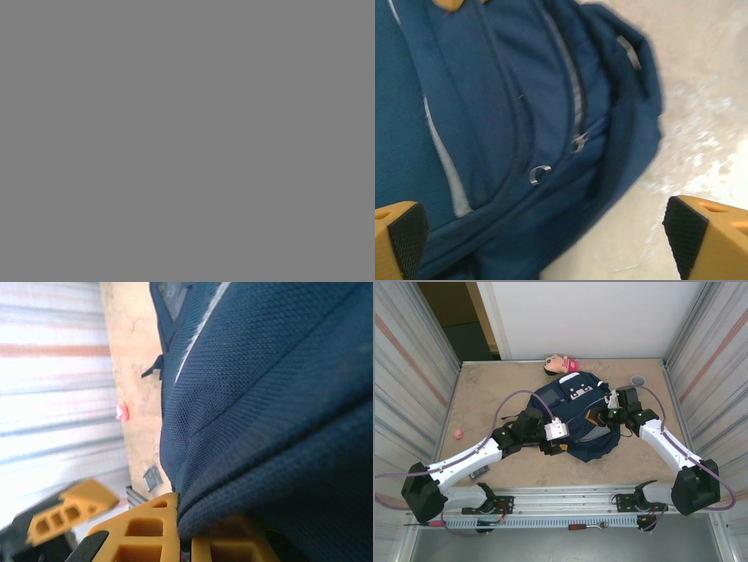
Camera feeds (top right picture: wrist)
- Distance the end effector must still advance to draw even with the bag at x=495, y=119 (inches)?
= 2.3
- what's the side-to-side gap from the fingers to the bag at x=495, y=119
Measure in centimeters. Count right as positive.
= -2.5
